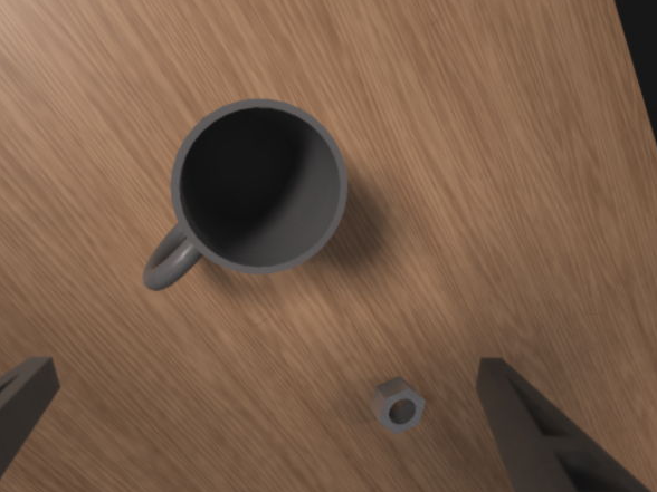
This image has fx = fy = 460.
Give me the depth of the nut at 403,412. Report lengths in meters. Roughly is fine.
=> 0.34 m
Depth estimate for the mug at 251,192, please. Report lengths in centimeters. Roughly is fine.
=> 27 cm
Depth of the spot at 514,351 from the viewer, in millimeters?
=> 362 mm
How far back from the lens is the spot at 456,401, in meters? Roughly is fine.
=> 0.36 m
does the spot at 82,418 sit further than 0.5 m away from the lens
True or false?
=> False
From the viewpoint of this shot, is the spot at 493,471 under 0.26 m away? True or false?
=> False
